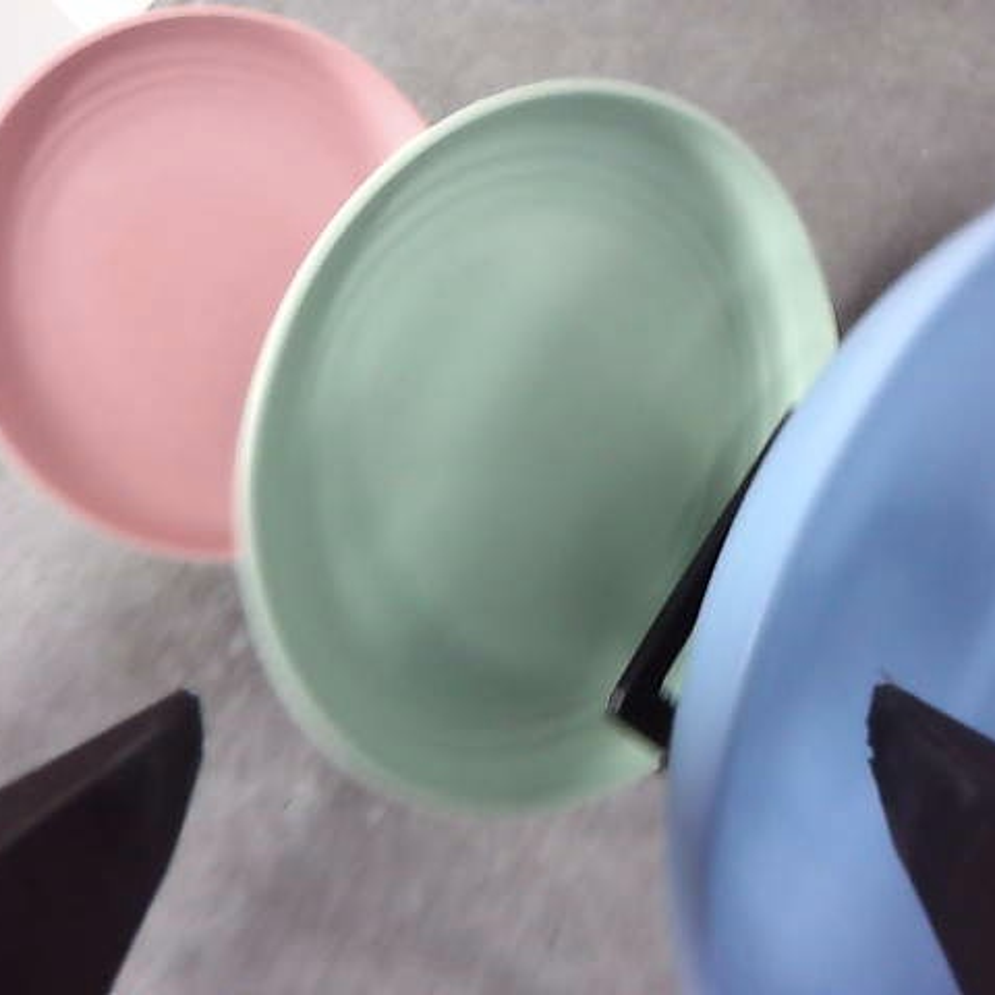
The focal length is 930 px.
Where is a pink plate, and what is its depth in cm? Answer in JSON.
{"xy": [150, 191], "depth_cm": 34.3}
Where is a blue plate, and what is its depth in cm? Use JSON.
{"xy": [956, 529], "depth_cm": 19.6}
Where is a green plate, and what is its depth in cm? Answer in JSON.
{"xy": [537, 351], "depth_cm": 26.4}
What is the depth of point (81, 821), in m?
0.096
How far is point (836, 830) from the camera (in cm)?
18.5
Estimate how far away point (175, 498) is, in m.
0.364
